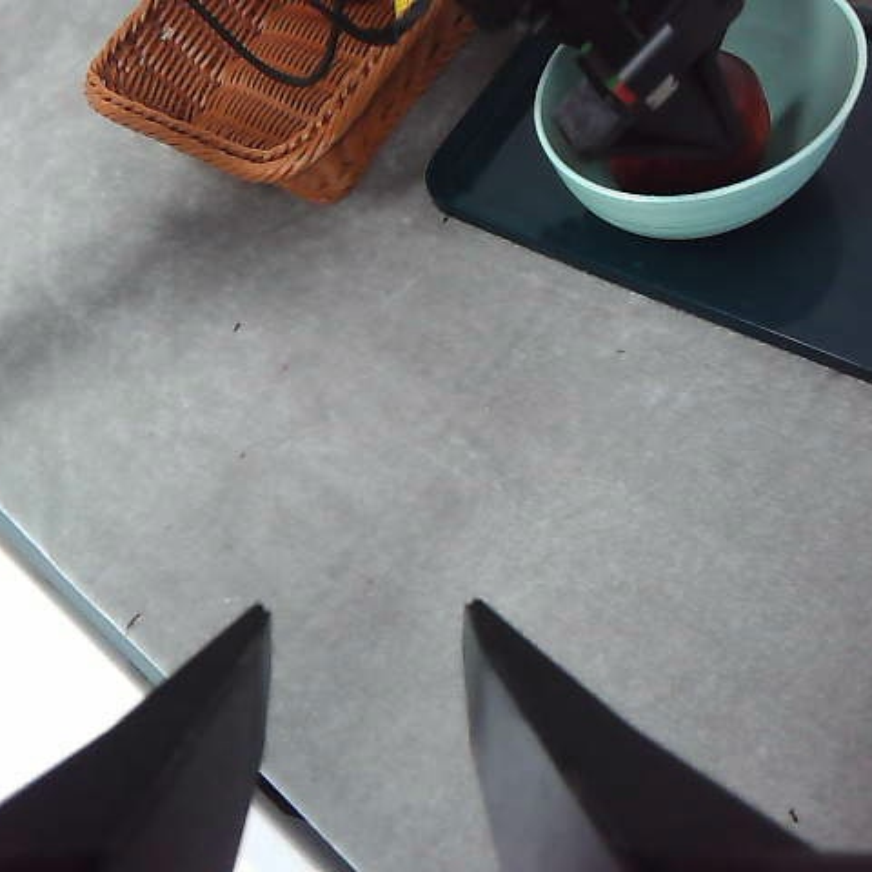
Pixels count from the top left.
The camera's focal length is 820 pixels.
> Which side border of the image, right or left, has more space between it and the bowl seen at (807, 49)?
left
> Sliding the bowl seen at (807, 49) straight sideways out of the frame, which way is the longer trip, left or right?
left
